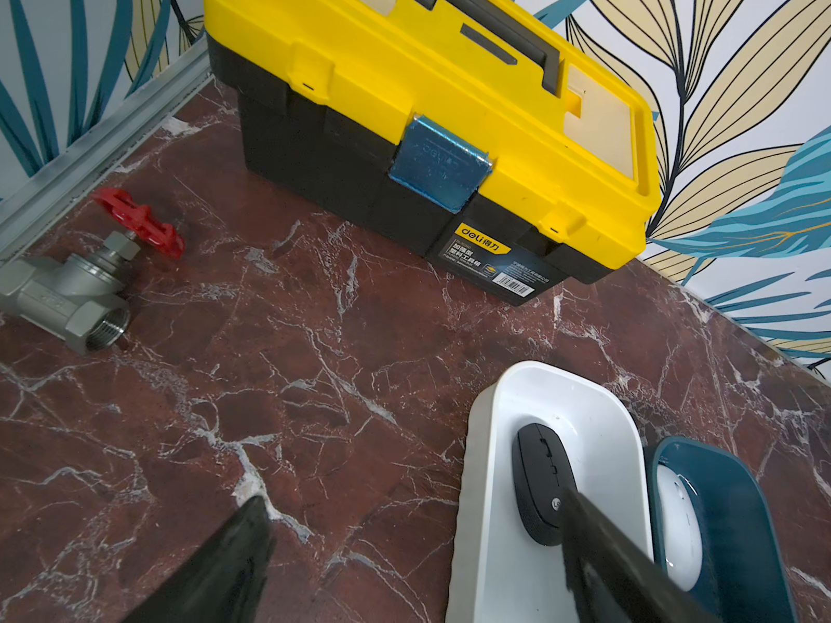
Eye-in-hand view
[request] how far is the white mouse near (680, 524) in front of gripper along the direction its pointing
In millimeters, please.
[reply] Looks like 165mm.
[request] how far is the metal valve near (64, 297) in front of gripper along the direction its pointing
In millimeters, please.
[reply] Looks like 145mm.
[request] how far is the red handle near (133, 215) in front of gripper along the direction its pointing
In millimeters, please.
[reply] Looks like 180mm.
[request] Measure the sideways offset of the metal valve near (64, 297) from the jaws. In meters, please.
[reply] About 0.23m left.
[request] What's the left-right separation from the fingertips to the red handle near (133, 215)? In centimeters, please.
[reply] About 19cm left, I think.
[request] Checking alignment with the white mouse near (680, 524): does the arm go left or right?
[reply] Should be right.
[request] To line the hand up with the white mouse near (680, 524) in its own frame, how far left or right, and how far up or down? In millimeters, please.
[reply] Shift 275mm right and 259mm down.
